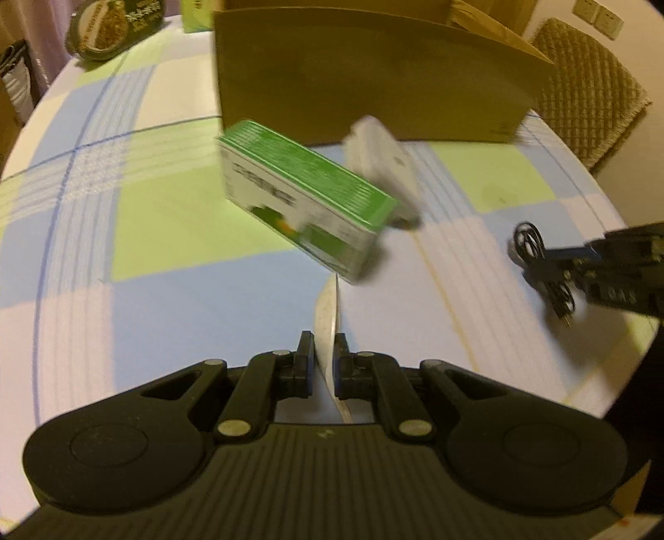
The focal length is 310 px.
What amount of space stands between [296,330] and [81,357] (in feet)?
0.468

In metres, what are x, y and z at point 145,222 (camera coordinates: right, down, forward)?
(-0.133, -0.031, 0.199)

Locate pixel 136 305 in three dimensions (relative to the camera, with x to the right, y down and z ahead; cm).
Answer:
(-12.0, 2.6, 16.7)

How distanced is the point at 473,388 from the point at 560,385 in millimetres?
177

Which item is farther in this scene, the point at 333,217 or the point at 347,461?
the point at 333,217

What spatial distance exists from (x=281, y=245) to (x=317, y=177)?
5.9 cm

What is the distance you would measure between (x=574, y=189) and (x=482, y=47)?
0.247 metres

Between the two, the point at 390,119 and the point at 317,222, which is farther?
the point at 390,119

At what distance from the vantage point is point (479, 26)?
278 mm

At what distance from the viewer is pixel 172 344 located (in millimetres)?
160

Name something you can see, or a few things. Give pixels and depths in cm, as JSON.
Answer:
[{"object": "wooden spoon", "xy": [328, 320], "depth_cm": 15.0}]

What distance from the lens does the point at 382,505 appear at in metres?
0.039

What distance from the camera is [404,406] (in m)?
0.068

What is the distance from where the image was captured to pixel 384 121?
0.819 ft

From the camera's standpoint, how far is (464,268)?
21.3cm

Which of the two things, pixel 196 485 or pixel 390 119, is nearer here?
pixel 196 485

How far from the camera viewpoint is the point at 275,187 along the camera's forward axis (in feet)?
0.558

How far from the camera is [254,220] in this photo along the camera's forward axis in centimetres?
21.1
